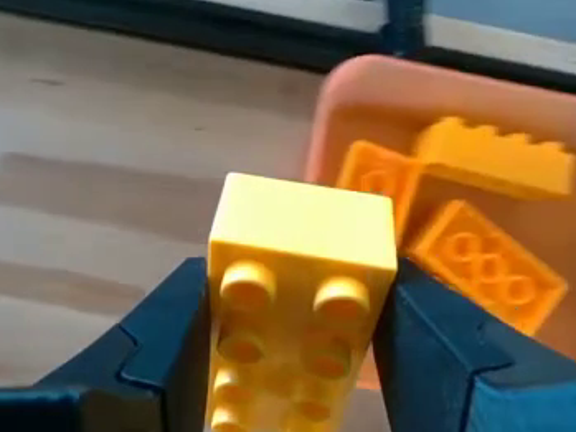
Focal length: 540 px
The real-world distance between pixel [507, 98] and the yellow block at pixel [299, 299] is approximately 17.5 cm.
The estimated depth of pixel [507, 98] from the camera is 23.1 cm.
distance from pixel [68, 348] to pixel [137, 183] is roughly 9.1 cm
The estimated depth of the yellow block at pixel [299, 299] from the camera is 9.5 cm.
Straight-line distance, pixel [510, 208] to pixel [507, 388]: 24.4 cm.
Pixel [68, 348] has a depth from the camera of 26.6 cm.
